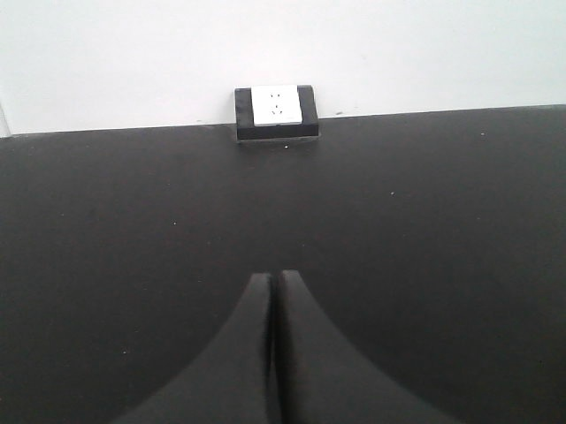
Q1. distance from camera to the surface at (324, 46)?
A1. The distance from the camera to the surface at (324, 46) is 78.8 centimeters.

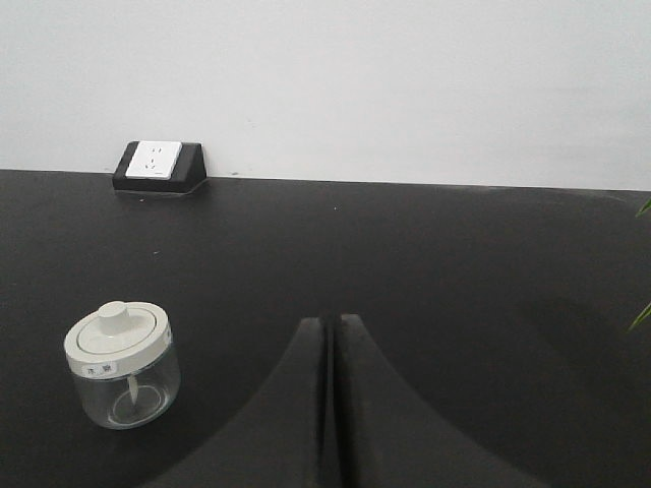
Q2. distance from camera to the surface at (180, 345)?
A2. The distance from the camera to the surface at (180, 345) is 52.1 centimeters.

